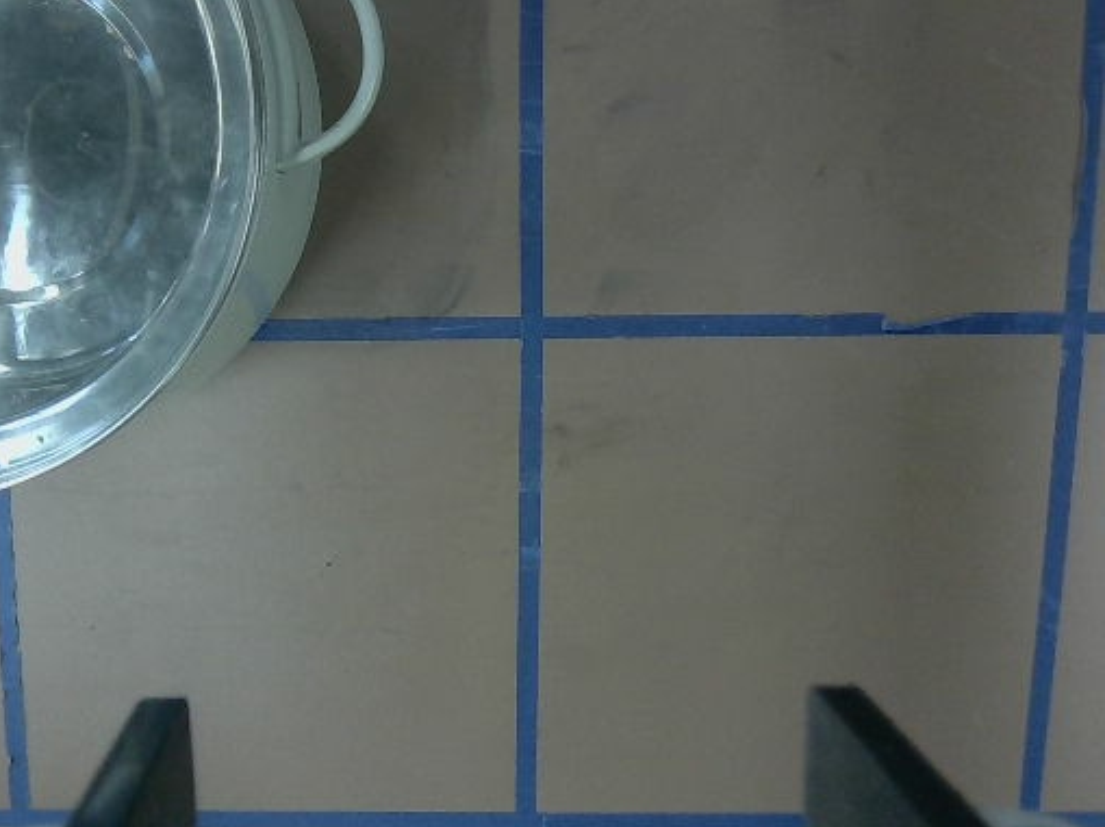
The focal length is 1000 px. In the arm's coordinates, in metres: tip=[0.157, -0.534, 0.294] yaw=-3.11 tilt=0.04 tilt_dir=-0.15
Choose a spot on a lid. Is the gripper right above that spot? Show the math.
Lid: at (44, 213)
Spot straight below the gripper: (467, 416)
Gap right in the picture: about -0.150 m
Gap up in the picture: about 0.090 m
Picture right, in the arm's axes = (cos(yaw), sin(yaw)) = (cos(-3.11), sin(-3.11)) = (-1.000, -0.032)
Picture up, in the arm's axes = (-sin(yaw), cos(yaw)) = (0.032, -1.000)
Move = gap right * picture right + gap up * picture up = -0.150 * (-1.000, -0.032) + 0.090 * (0.032, -1.000) = (0.153, -0.085) m
Goal = tip + move = (0.157, -0.534) + (0.153, -0.085) = (0.310, -0.619) m
Distance to move = sqrt(0.153^2 + (-0.085)^2) = 0.175 m
Lined up (within 0.02 m)? 0.175 >= 0.02, so no
